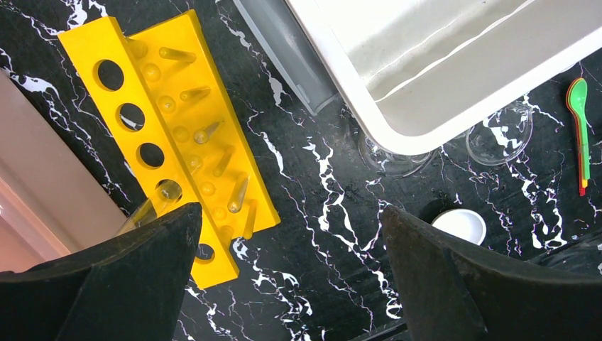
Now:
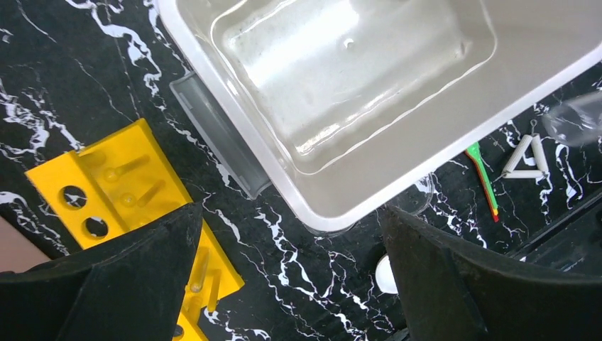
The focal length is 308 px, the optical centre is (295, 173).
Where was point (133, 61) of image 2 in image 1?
out of view
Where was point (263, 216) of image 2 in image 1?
[312, 147]
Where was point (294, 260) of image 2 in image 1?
[339, 203]
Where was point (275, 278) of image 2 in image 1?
[314, 220]
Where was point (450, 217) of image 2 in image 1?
[527, 181]
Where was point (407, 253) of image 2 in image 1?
on the gripper
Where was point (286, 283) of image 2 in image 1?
[326, 228]
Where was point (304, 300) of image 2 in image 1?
[341, 250]
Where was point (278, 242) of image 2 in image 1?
[325, 180]
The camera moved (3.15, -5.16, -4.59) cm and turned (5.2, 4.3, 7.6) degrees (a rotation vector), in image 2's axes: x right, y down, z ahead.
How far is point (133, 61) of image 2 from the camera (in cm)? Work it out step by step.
In image 1: out of view, so can't triangulate
Depth by eye ≈ 31.9 cm
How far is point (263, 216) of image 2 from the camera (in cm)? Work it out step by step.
In image 1: (312, 147)
Lens distortion: small
Corrected for the turn = (312, 147) rotated by (-5.2, -4.3, -7.6) degrees = (287, 174)
Parallax in y = 174 - 216 = -42 px
Pixels from centre = 174 - 173 = 1 px
Depth = (focal length · move down - pixels from centre · move ahead) / parallax = (308 · (-5.16) - 1 · (-4.59)) / (-42) = (-1589.28 - (-4.59)) / (-42) = -1584.69 / (-42) = 37.7 cm
